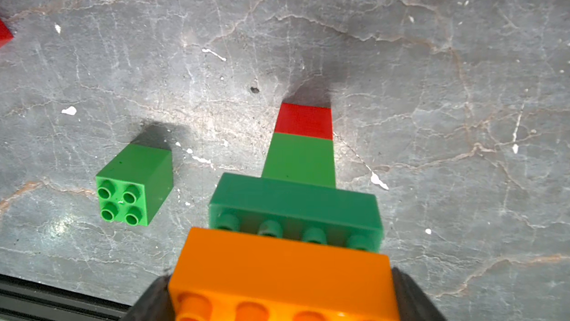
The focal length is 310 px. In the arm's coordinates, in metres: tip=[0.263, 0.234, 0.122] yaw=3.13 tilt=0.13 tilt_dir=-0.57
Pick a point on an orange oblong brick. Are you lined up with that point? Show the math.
Orange oblong brick: at (282, 284)
Where the gripper would land: (284, 291)
Offset right in the image ≈ 0.000 m
Offset up in the image ≈ 0.010 m
Image right, in the arm's axes = (cos(yaw), sin(yaw)) = (cos(3.13), sin(3.13)) = (-1.000, 0.012)
Image up, in the arm's axes = (-sin(yaw), cos(yaw)) = (-0.012, -1.000)
Move = offset right × image right + offset up × image up = 0.000 × (-1.000, 0.012) + 0.010 × (-0.012, -1.000) = (0.000, -0.010) m
New position = tip + move = (0.263, 0.234) + (0.000, -0.010) = (0.263, 0.224) m
Length of the move = √(0.000² + (-0.010)²) = 0.010 m
Lined up (within 0.02 m)? 0.010 < 0.02, so yes
